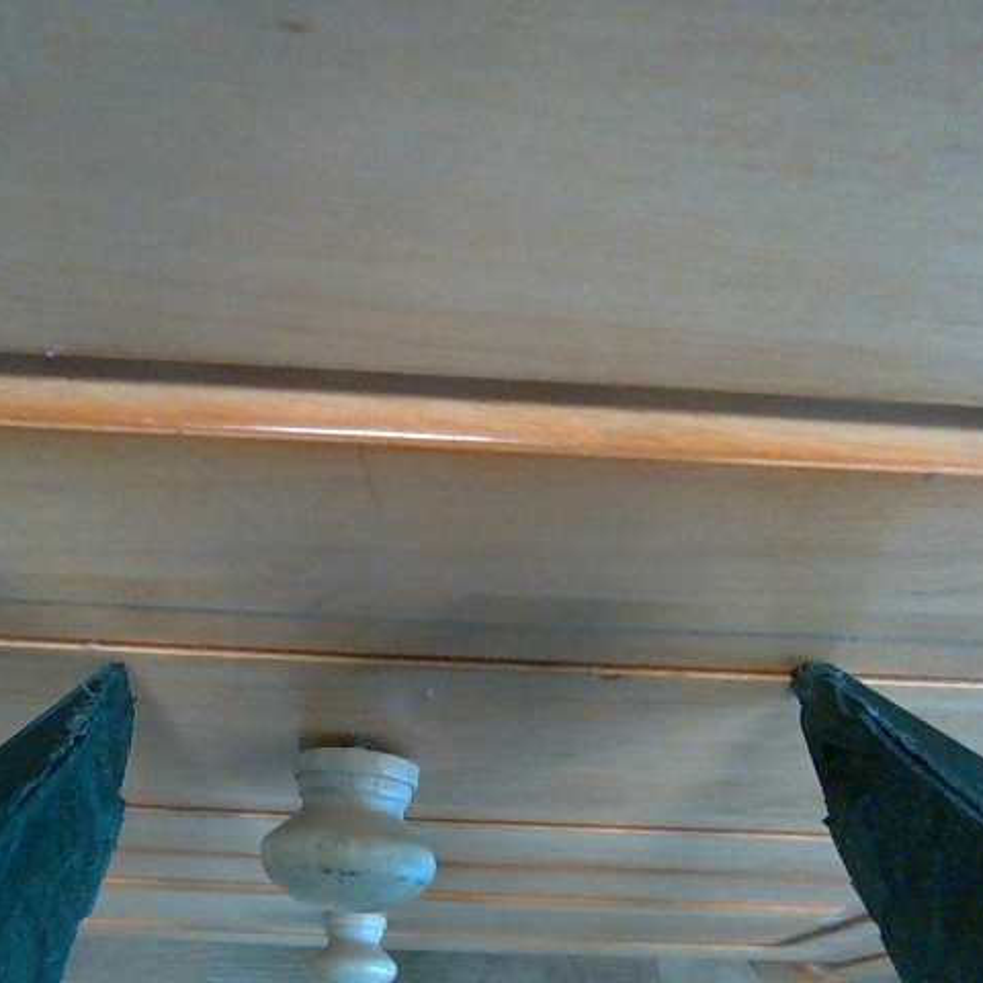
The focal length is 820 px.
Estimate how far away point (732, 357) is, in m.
0.062
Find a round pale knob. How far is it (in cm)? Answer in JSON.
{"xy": [349, 836], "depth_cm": 10.9}
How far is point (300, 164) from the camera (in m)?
0.052
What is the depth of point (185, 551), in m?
0.079
